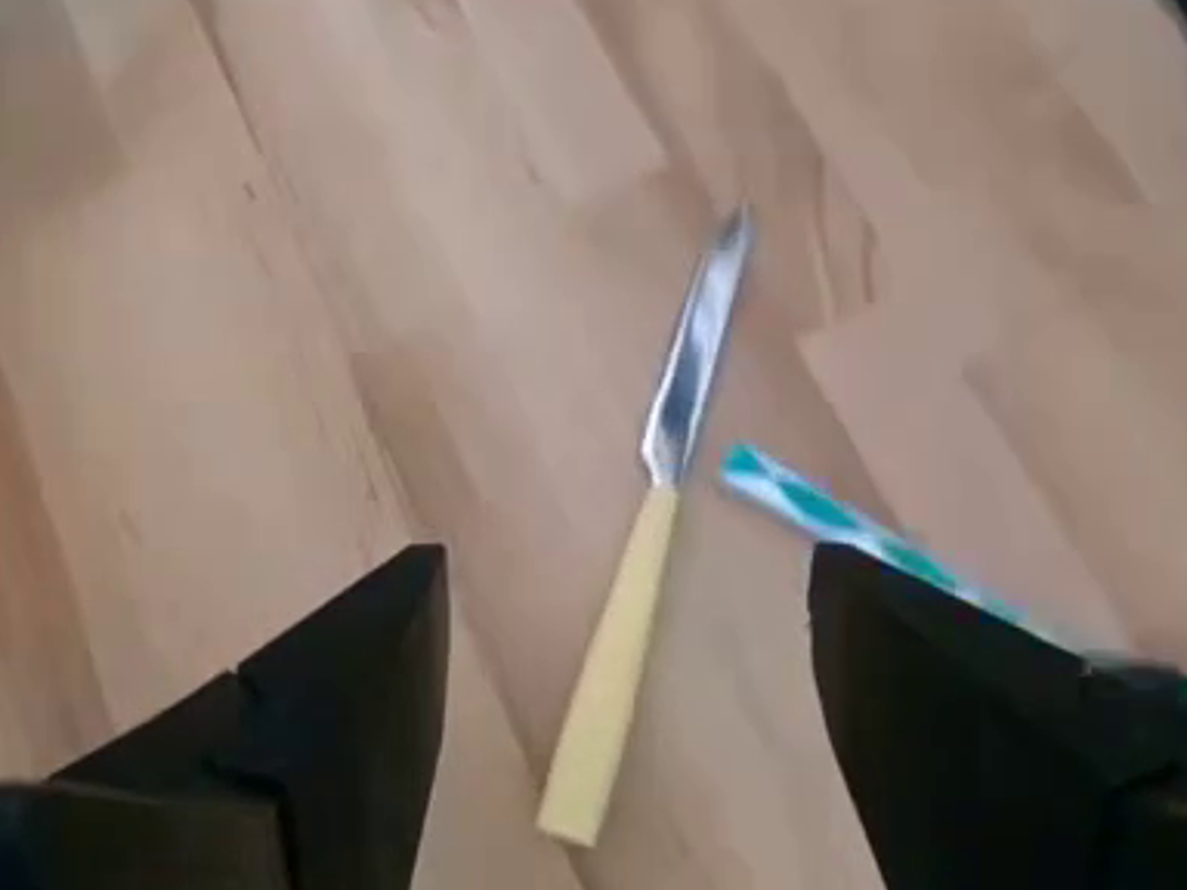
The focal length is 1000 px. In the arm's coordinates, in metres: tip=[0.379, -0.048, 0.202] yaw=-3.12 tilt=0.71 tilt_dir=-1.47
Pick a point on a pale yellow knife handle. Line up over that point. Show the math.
Pale yellow knife handle: pixel (613, 662)
Going straight down, the gripper lands at: (627, 726)
Gap right in the picture ≈ -0.005 m
Gap up in the picture ≈ 0.019 m
Picture right, in the arm's axes = (cos(yaw), sin(yaw)) = (cos(-3.12), sin(-3.12)) = (-1.000, -0.022)
Picture up, in the arm's axes = (-sin(yaw), cos(yaw)) = (0.022, -1.000)
Move = gap right × picture right + gap up × picture up = -0.005 × (-1.000, -0.022) + 0.019 × (0.022, -1.000) = (0.005, -0.019) m
Goal = tip + move = (0.379, -0.048) + (0.005, -0.019) = (0.384, -0.067) m
Distance to move = √(0.005² + (-0.019)²) = 0.01965 m
Lined up to begin with (within 0.02 m)? 0.01965 < 0.02, so yes
